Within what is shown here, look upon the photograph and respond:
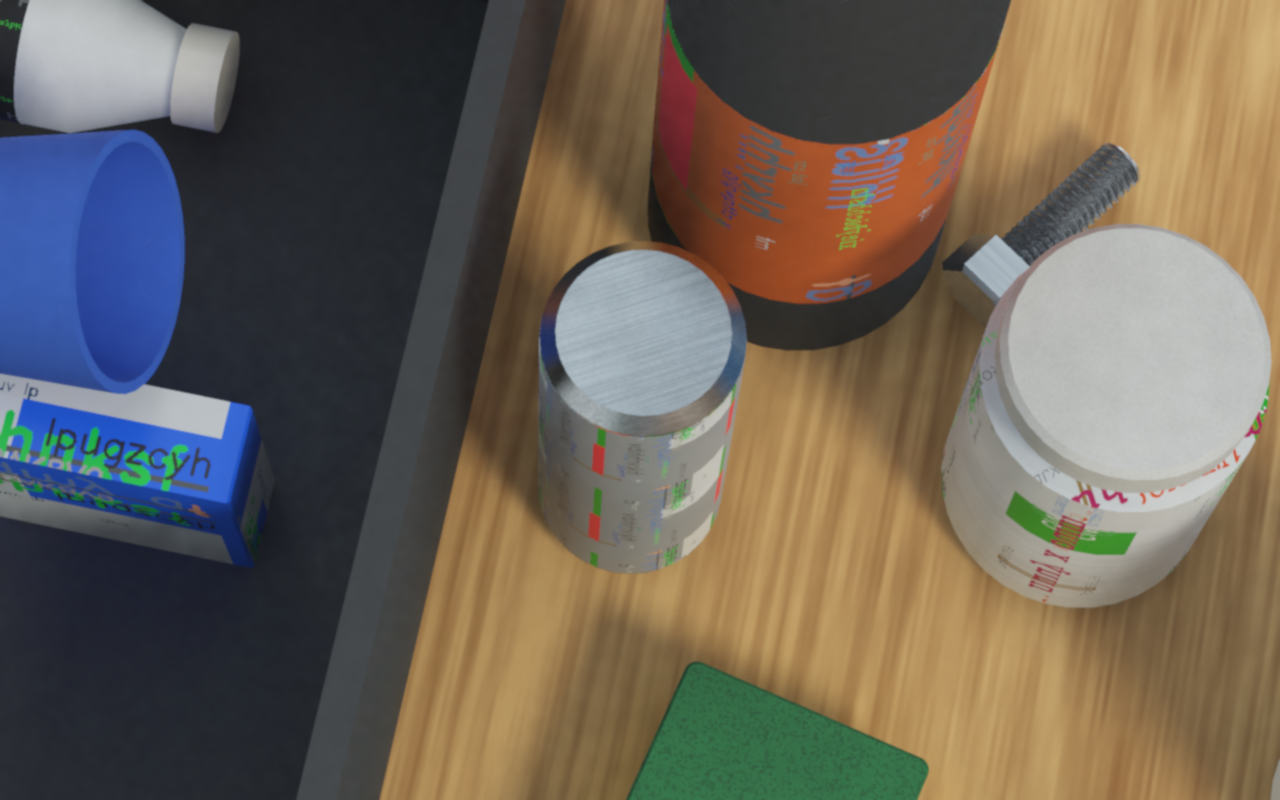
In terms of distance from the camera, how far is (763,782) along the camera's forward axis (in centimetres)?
97.3

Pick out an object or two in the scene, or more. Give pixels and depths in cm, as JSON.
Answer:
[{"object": "can", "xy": [637, 404], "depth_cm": 90.5}, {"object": "jar", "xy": [1105, 414], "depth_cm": 92.4}]

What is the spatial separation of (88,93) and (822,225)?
22.4cm

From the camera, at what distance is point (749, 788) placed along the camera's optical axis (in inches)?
38.30

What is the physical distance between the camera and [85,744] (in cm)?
100.6

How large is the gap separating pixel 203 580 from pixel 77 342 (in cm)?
13.7

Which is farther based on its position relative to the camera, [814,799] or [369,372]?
[369,372]

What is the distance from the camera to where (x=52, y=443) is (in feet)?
3.128

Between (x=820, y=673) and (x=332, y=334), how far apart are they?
17.4 centimetres

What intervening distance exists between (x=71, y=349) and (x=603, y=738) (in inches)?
7.99

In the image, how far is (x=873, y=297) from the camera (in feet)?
3.361

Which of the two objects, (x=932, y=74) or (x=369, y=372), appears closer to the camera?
(x=932, y=74)

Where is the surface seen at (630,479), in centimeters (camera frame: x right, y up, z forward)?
(-0.2, -2.1, 94.1)

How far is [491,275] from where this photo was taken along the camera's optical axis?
1.023 m

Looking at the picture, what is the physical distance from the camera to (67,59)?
102.5cm

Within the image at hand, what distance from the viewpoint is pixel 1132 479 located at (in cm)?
92.0

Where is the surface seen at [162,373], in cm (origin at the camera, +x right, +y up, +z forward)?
(-13.9, 0.8, 104.2)
